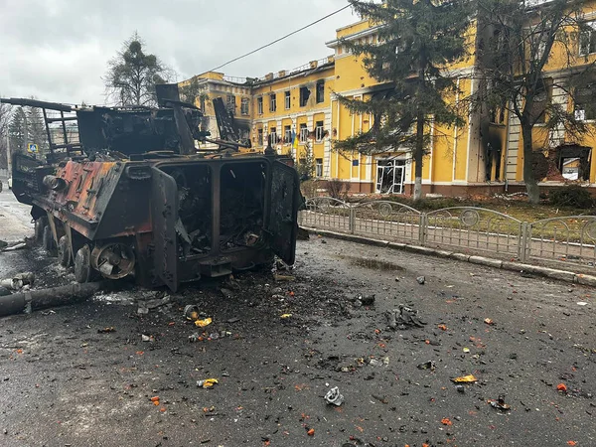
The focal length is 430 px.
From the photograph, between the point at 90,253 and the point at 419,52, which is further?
the point at 419,52

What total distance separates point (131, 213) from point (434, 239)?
22.9 feet

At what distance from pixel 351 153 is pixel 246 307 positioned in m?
18.2

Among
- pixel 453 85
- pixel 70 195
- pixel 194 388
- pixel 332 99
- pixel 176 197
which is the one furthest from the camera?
pixel 332 99

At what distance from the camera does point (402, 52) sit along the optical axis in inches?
810

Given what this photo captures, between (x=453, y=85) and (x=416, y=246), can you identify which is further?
(x=453, y=85)

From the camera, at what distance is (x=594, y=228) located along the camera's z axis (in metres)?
7.59

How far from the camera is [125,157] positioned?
6.79m

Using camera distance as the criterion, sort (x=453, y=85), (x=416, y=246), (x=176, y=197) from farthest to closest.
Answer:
(x=453, y=85) > (x=416, y=246) > (x=176, y=197)

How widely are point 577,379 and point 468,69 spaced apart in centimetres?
2414

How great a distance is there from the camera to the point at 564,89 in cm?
2069

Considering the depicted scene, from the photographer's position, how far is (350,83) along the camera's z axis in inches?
1266

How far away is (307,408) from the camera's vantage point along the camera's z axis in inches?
134

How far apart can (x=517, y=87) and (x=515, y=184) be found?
273 inches

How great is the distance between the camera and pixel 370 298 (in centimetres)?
604

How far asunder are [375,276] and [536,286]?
264 centimetres

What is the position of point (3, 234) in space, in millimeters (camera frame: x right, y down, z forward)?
(-8142, 316, 12008)

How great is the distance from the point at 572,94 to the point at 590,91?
691 mm

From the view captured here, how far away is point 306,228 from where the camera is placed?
13.7m

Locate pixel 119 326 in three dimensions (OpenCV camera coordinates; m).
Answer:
(-2.14, 1.23, 5.21)

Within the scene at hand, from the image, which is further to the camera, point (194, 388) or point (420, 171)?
point (420, 171)

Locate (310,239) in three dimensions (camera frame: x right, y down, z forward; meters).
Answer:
(0.35, 0.46, 12.16)

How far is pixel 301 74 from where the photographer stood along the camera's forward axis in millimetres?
41938
